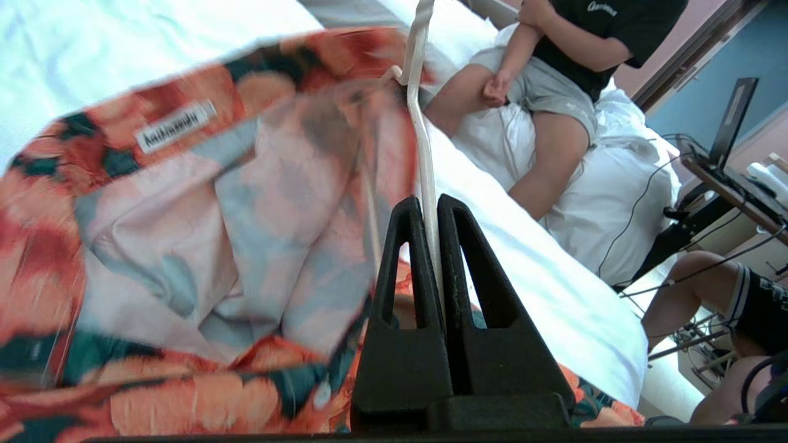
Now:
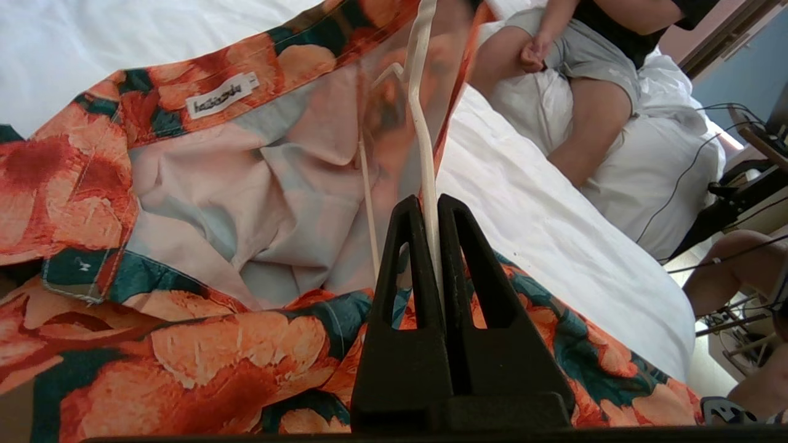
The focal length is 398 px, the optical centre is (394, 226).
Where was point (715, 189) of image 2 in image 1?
[669, 213]
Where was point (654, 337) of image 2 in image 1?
[604, 362]
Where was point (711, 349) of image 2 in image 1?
[680, 367]
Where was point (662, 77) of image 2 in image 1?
[617, 109]
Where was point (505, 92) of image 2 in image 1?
[472, 125]
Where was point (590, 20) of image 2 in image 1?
[549, 58]
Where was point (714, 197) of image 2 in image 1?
[669, 220]
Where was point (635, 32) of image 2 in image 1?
[589, 69]
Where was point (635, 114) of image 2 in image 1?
[593, 145]
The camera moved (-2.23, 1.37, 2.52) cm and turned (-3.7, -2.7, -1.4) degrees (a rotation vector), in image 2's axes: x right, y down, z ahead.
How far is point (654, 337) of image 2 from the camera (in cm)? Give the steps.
Match in image 1: (604, 362)
Lens distortion: small
With the camera's turn undone = (604, 362) rotated by (3.7, 2.7, 1.4) degrees = (621, 342)
Parallax in x = 621 - 654 = -33 px
Pixels from centre = 621 - 394 = 227 px
Depth = (focal length × move right - pixels from centre × move ahead) / parallax = (398 × (-2.23) - 227 × 2.52) / (-33) = (-887.54 - 572.04) / (-33) = -1459.58 / (-33) = 44.2 cm
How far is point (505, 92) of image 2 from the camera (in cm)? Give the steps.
Match in image 1: (472, 125)
Lens distortion: small
With the camera's turn undone = (472, 125) rotated by (3.7, 2.7, 1.4) degrees = (496, 98)
Parallax in x = 496 - 505 = -9 px, too small to triangulate
Depth ≈ 116.8 cm
